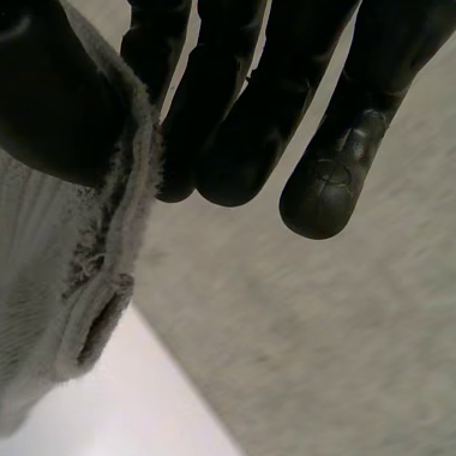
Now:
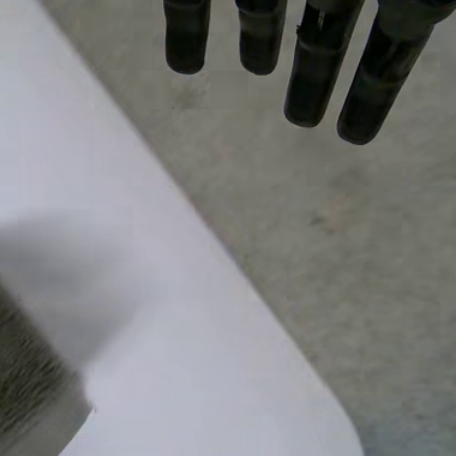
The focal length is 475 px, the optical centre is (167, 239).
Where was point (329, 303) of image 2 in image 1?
[277, 429]
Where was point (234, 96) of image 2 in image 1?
[192, 256]
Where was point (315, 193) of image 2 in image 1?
[259, 336]
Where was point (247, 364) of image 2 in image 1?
out of view
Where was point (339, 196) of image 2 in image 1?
[279, 339]
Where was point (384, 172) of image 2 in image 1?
[313, 320]
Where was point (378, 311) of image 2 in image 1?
[318, 437]
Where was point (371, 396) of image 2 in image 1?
out of view
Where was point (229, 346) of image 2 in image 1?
out of view
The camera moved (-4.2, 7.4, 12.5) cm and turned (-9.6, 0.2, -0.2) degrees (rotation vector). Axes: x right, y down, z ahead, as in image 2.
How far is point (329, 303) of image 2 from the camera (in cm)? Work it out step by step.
In image 1: (277, 429)
Lens distortion: small
With the camera's turn undone = (277, 429) rotated by (9.6, -0.2, 0.2) degrees = (269, 342)
Disparity in x = 269 - 329 = -60 px
Pixels from centre = 269 - 167 = 102 px
Depth = (focal length * move right - pixels from centre * move ahead) / disparity = (475 * (-4.2) - 102 * 12.5) / (-60) = (-1995 - 1275) / (-60) = -3270 / (-60) = 54.5 cm
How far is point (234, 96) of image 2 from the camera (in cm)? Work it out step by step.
In image 1: (192, 256)
Lens distortion: small
With the camera's turn undone = (192, 256) rotated by (9.6, -0.2, 0.2) degrees = (191, 176)
Disparity in y = 176 - 96 = 80 px
Pixels from centre = 176 - 239 = -63 px
Depth = (focal length * move down - pixels from centre * move ahead) / disparity = (475 * 7.4 - (-63) * 12.5) / 80 = (3515 - (-787.5)) / 80 = 4302.5 / 80 = 53.8 cm
